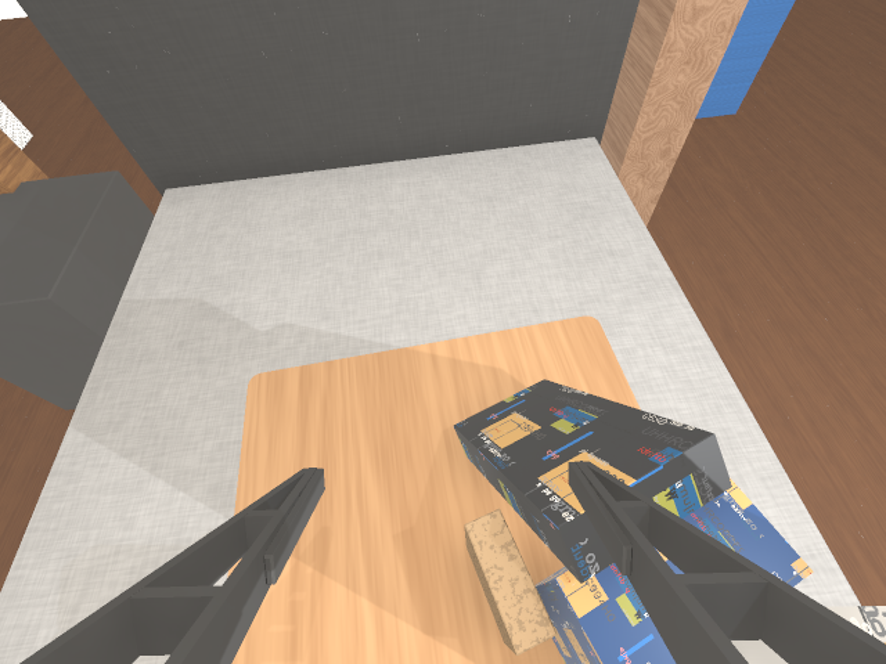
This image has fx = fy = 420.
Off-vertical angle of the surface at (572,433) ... 40°
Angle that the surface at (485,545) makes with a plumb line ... 90°
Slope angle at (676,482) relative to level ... 40°
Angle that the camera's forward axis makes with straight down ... 34°
